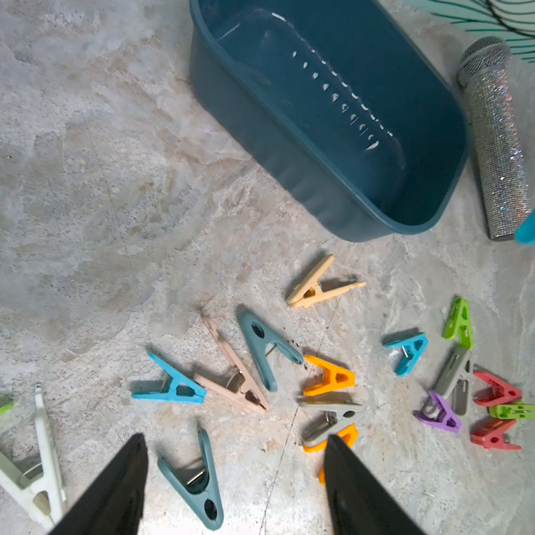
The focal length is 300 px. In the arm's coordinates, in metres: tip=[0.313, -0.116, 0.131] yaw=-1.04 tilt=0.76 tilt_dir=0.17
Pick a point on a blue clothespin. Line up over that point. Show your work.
Blue clothespin: at (168, 394)
Going straight down, the gripper lands at: (181, 391)
Offset right in the picture ≈ -0.009 m
Offset up in the picture ≈ -0.001 m
Picture right, in the arm's axes = (cos(yaw), sin(yaw)) = (cos(-1.04), sin(-1.04)) = (0.506, -0.862)
Picture up, in the arm's axes = (-sin(yaw), cos(yaw)) = (0.862, 0.506)
Move = offset right × picture right + offset up × picture up = -0.009 × (0.506, -0.862) + (-0.001) × (0.862, 0.506) = (-0.005, 0.007) m
New position = tip + move = (0.313, -0.116) + (-0.005, 0.007) = (0.308, -0.109) m
Distance to move = √((-0.005)² + 0.007²) = 0.009 m
Already lined up (within 0.02 m)? 0.009 < 0.02, so yes
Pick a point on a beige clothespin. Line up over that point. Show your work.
Beige clothespin: at (308, 294)
Going straight down, the gripper lands at: (181, 391)
Offset right in the picture ≈ 0.104 m
Offset up in the picture ≈ 0.068 m
Picture right, in the arm's axes = (cos(yaw), sin(yaw)) = (cos(-1.04), sin(-1.04)) = (0.506, -0.862)
Picture up, in the arm's axes = (-sin(yaw), cos(yaw)) = (0.862, 0.506)
Move = offset right × picture right + offset up × picture up = 0.104 × (0.506, -0.862) + 0.068 × (0.862, 0.506) = (0.111, -0.055) m
New position = tip + move = (0.313, -0.116) + (0.111, -0.055) = (0.424, -0.171) m
Distance to move = √(0.111² + (-0.055)²) = 0.124 m
Already lined up (within 0.02 m)? 0.124 ≥ 0.02, so no
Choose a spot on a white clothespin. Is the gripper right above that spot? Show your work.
White clothespin: at (25, 485)
Going straight down, the gripper lands at: (181, 391)
Offset right in the picture ≈ -0.086 m
Offset up in the picture ≈ -0.046 m
Picture right, in the arm's axes = (cos(yaw), sin(yaw)) = (cos(-1.04), sin(-1.04)) = (0.506, -0.862)
Picture up, in the arm's axes = (-sin(yaw), cos(yaw)) = (0.862, 0.506)
Move = offset right × picture right + offset up × picture up = -0.086 × (0.506, -0.862) + (-0.046) × (0.862, 0.506) = (-0.083, 0.051) m
New position = tip + move = (0.313, -0.116) + (-0.083, 0.051) = (0.230, -0.065) m
Distance to move = √((-0.083)² + 0.051²) = 0.097 m
Lined up (within 0.02 m)? 0.097 ≥ 0.02, so no
